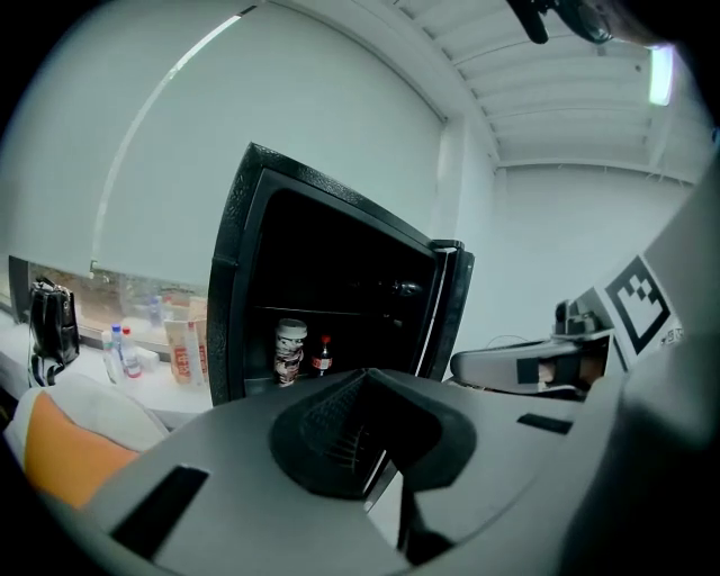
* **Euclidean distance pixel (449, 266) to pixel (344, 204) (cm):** 24.6
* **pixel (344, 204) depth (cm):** 18.2
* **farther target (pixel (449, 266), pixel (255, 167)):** pixel (449, 266)
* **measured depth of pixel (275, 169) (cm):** 13.0
